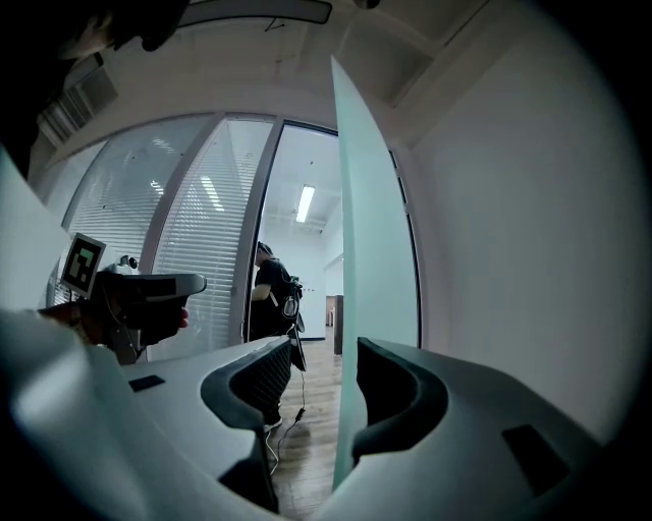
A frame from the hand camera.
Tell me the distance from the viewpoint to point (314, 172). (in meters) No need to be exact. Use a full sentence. The estimated depth of point (314, 172) from the camera is 2.82 m.
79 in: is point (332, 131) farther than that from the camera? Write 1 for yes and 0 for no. 0
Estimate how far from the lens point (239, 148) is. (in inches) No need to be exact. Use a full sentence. The camera is separated from point (239, 148) by 27 in.
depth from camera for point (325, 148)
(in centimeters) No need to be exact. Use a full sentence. In camera coordinates, point (325, 148) has a depth of 229 cm.
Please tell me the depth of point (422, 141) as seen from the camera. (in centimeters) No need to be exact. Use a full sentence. Seen from the camera, point (422, 141) lies at a depth of 102 cm.
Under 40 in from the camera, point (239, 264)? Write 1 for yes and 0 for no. 1
